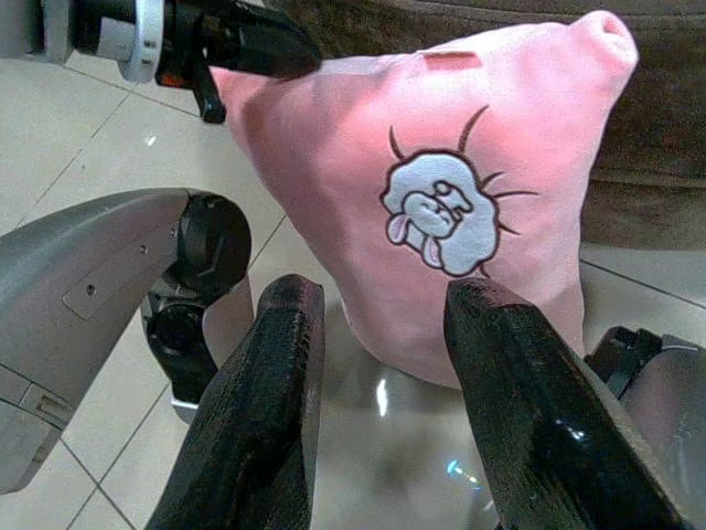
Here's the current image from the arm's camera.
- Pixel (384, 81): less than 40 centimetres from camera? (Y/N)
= Y
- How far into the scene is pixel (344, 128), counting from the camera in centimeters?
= 25.7
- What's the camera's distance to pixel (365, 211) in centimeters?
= 29.2
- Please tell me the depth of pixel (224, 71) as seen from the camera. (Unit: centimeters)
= 27.9
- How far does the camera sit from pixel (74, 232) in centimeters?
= 26.7
